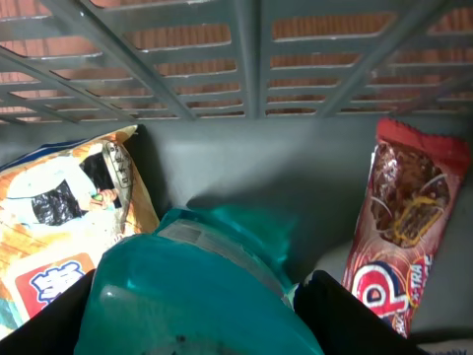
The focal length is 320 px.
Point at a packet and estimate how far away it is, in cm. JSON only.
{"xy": [421, 162], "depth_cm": 16.3}
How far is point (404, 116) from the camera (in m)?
0.166
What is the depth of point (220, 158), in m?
0.193
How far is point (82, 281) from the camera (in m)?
0.094
